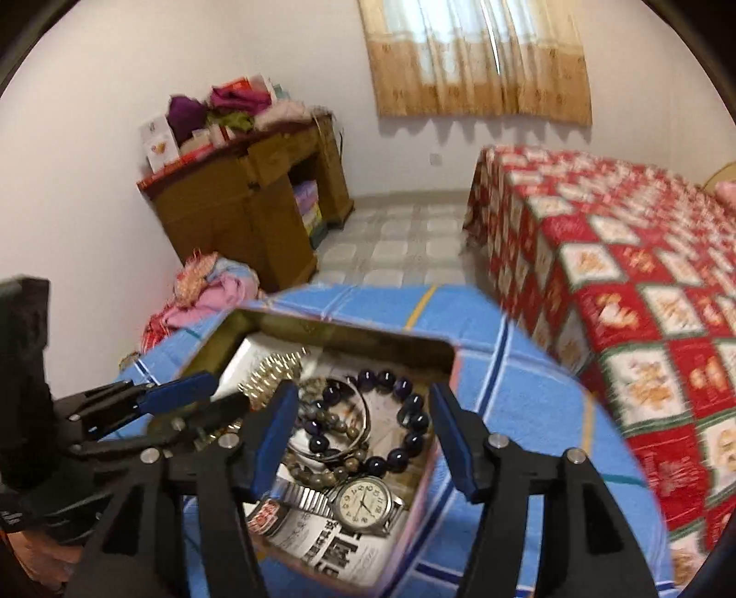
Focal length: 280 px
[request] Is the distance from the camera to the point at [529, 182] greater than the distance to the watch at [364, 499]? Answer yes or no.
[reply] yes
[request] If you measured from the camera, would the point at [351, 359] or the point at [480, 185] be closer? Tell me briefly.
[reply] The point at [351, 359].
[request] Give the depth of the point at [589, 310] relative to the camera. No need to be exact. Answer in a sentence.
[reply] The point at [589, 310] sits about 9 inches away.
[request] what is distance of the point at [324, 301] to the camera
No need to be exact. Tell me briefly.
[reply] Roughly 12 inches from the viewpoint.
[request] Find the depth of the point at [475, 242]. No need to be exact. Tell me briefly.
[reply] Around 54 inches.
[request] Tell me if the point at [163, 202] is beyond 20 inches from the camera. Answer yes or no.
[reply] yes
